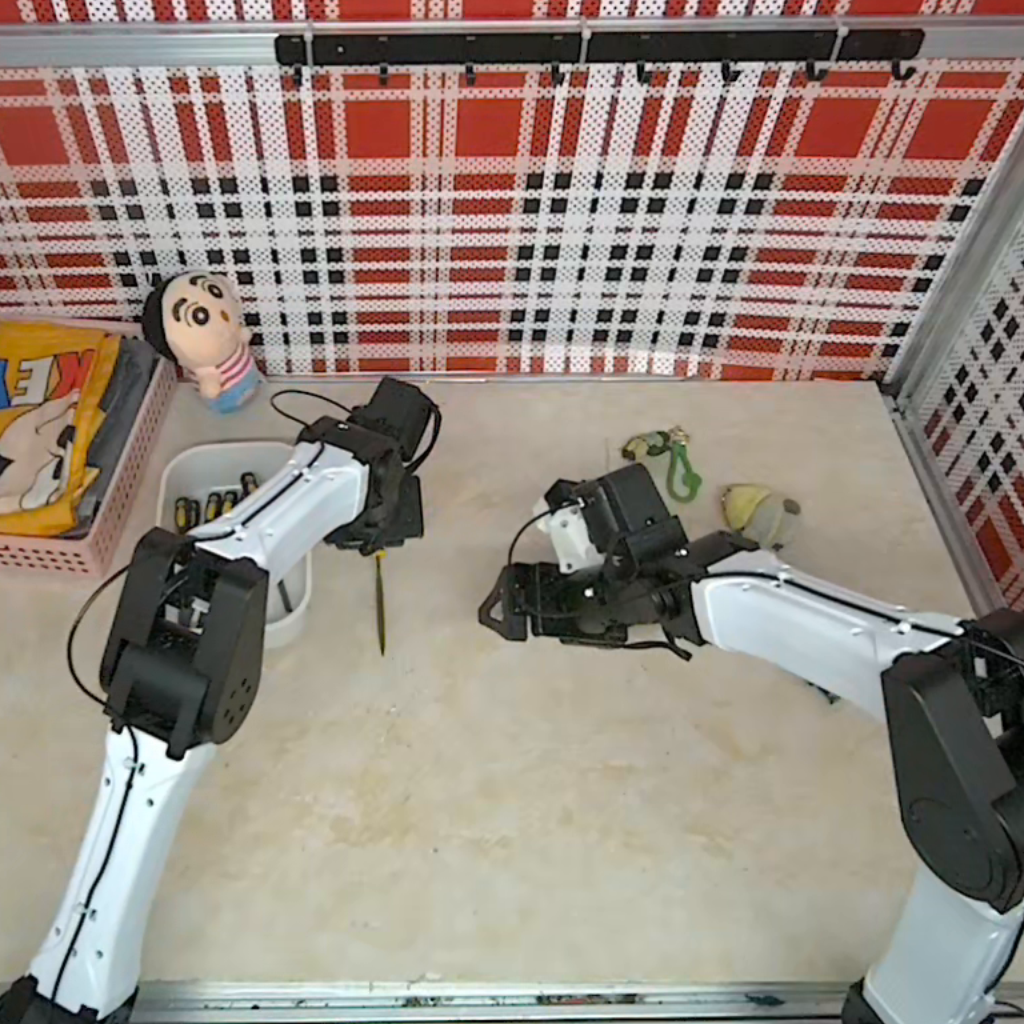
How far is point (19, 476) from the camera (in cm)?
105.3
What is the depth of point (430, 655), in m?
1.008
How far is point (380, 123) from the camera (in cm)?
101.4
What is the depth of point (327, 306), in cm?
121.7
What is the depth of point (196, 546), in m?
0.660
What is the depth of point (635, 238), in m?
1.137
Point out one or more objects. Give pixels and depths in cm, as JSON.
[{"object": "black yellow file tool", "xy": [378, 579], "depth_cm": 104.7}, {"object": "white plastic storage box", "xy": [191, 468], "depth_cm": 107.9}, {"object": "green camouflage keychain toy", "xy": [636, 447], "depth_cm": 115.5}, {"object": "pink perforated basket", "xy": [6, 442], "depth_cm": 108.6}, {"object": "cartoon boy doll", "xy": [191, 318], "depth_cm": 110.3}, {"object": "yellow printed cloth bag", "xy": [20, 432], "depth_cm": 109.1}]
